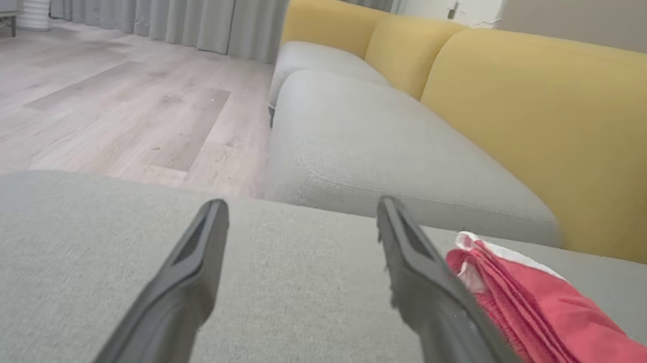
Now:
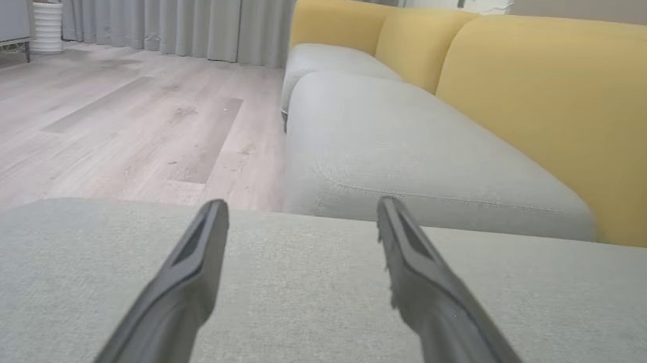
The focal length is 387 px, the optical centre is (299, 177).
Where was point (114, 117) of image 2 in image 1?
[99, 99]
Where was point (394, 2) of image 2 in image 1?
[387, 8]
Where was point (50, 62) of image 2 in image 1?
[36, 39]
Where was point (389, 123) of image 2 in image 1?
[373, 123]
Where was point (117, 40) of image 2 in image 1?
[107, 22]
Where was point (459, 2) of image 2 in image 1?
[450, 13]
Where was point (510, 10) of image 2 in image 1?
[497, 25]
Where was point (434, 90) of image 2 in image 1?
[419, 97]
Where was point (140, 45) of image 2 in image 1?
[130, 29]
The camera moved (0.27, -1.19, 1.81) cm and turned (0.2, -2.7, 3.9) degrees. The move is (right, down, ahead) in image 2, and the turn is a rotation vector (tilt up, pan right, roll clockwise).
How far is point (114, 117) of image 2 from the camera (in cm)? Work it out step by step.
Match in image 1: (99, 99)
Lens distortion: small
Without the rotation = (99, 99) rotated by (-0.2, 2.7, -3.9) degrees = (117, 115)
Disparity in x = 117 - 114 = 3 px, too small to triangulate
Depth ≈ 180.8 cm
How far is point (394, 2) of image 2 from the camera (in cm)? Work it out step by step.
Match in image 1: (387, 8)
Lens distortion: small
Without the rotation = (387, 8) rotated by (-0.2, 2.7, -3.9) degrees = (394, 1)
Disparity in y = 1 - 2 = -1 px, too small to triangulate
Depth ≈ 359.5 cm
